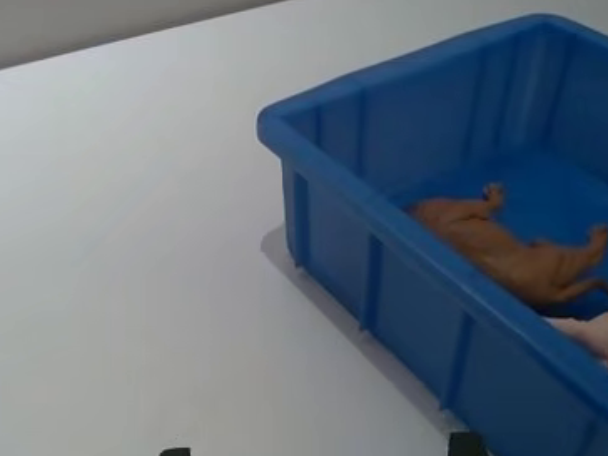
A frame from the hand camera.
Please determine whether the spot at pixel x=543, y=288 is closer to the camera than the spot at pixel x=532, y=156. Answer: yes
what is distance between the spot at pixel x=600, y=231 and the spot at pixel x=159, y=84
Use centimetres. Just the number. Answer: 27.0
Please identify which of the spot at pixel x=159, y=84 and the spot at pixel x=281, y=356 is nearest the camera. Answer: spot at pixel x=281, y=356
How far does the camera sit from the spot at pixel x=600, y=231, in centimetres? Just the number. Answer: 26.7
